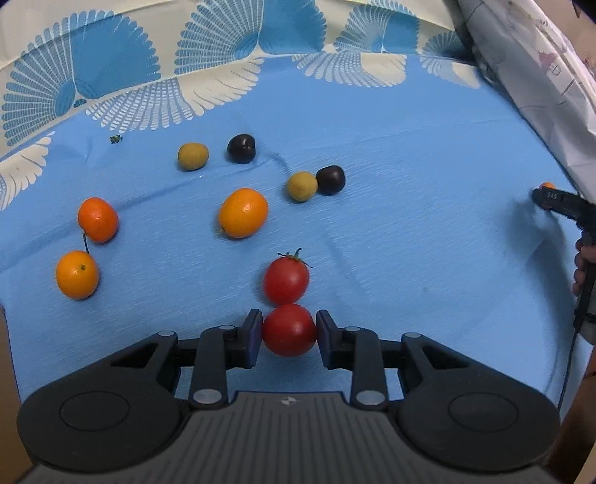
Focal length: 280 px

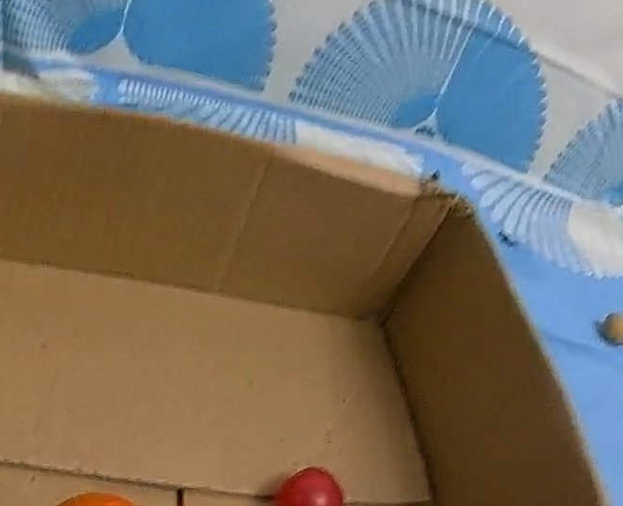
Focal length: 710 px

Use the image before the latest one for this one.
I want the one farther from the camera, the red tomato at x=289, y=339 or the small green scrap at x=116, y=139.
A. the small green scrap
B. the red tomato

A.

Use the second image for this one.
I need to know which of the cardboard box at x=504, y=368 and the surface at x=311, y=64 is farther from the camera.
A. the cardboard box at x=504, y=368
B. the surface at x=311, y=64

B.

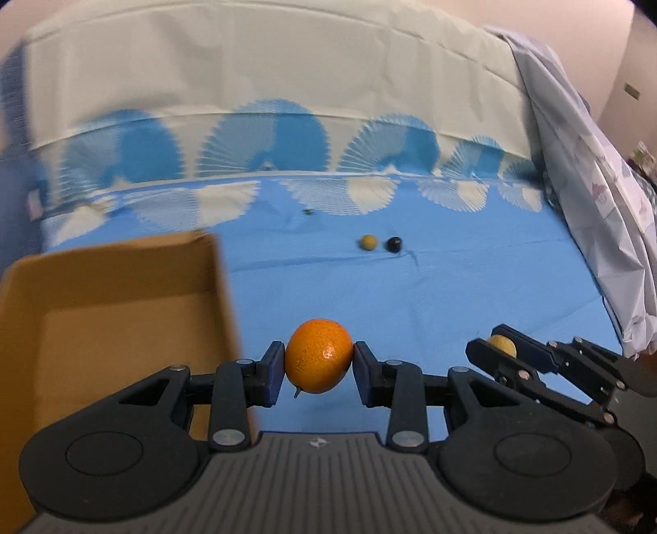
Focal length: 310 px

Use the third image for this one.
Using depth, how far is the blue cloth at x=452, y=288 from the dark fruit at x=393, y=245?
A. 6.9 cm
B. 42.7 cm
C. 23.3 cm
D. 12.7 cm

D.

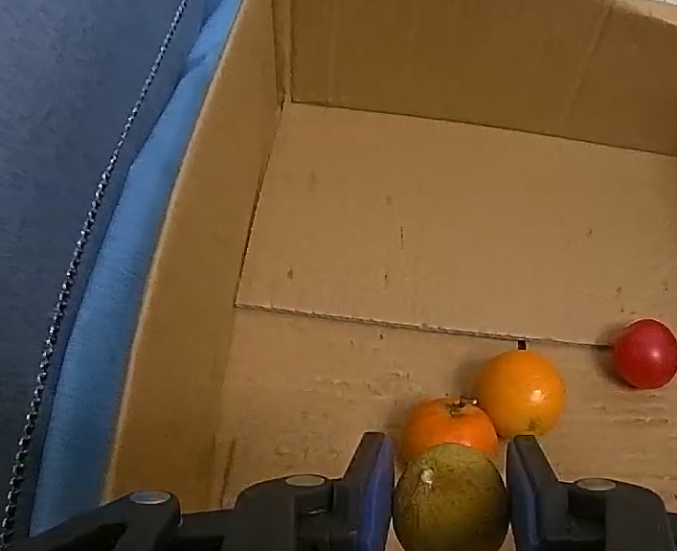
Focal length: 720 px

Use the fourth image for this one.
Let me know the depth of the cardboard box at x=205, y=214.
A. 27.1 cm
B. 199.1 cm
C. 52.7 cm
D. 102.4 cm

A.

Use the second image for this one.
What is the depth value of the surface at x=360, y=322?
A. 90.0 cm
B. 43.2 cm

B.

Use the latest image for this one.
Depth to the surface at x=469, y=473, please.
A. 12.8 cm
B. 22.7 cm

A.

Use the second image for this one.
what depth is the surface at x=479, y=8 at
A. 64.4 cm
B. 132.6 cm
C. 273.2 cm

A.

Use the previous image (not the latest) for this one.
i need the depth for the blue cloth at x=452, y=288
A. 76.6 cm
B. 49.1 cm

B.

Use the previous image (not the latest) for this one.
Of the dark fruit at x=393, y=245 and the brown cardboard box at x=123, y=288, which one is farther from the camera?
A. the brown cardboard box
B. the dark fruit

B.

